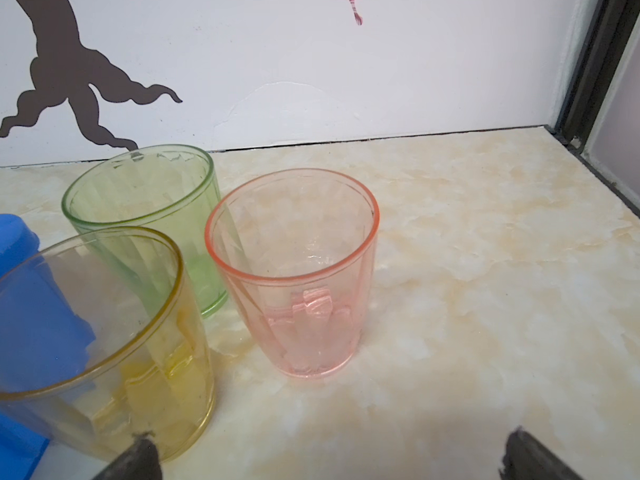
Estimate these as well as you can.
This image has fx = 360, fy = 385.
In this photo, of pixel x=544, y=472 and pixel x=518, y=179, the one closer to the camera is pixel x=544, y=472.
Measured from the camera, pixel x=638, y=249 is 256 mm away.
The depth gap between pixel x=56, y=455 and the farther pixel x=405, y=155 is 203 mm.
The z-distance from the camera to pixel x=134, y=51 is 429 mm.
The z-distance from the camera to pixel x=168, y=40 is 422 mm.
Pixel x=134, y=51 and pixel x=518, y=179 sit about 445 mm from each other.
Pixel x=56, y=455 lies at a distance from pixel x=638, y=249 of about 395 mm.
